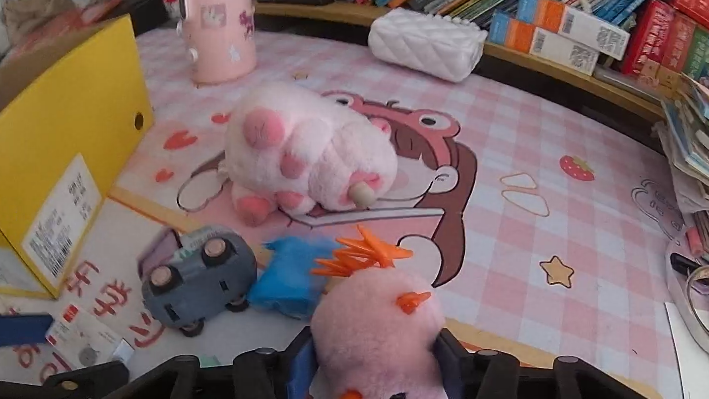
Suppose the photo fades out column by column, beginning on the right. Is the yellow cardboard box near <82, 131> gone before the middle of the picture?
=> No.
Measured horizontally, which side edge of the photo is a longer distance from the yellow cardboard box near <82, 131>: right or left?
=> Right.
